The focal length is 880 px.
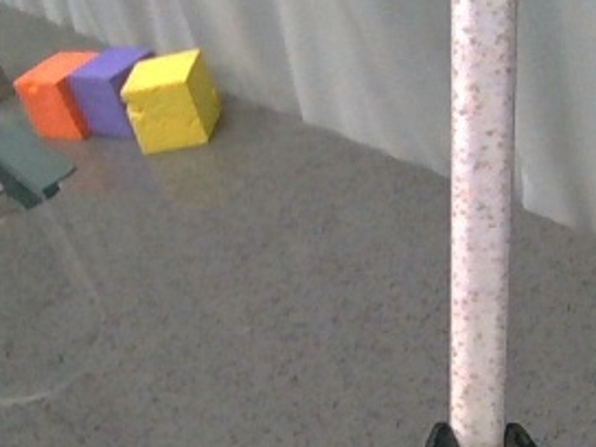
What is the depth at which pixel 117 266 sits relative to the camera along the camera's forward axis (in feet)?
2.060

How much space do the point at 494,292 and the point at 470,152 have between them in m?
0.014

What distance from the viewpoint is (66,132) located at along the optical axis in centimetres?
80.3

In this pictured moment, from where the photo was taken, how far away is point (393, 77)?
0.590m

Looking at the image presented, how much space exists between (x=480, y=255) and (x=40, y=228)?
0.663m

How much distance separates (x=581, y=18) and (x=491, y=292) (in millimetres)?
391

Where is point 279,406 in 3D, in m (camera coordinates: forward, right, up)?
(0.457, -0.009, -0.096)

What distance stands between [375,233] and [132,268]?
0.174 metres

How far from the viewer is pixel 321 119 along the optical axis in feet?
2.303

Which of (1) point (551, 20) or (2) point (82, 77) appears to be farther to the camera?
(2) point (82, 77)

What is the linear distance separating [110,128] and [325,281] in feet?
1.076

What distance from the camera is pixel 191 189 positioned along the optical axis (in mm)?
693

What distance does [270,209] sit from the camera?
63.1cm

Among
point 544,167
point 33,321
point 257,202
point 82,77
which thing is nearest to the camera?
point 544,167

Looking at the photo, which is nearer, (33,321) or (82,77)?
(33,321)

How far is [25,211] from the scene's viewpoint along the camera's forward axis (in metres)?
0.743

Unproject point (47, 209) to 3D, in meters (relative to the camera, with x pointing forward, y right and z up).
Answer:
(0.734, -0.203, 0.011)

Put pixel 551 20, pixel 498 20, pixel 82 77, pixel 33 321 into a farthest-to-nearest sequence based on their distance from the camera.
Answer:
pixel 82 77, pixel 33 321, pixel 551 20, pixel 498 20

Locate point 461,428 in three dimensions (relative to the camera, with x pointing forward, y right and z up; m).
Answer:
(0.089, 0.017, -0.021)

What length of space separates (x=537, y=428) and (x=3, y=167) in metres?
0.583

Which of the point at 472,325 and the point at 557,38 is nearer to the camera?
the point at 472,325

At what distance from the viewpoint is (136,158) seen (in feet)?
2.521

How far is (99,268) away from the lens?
632 millimetres
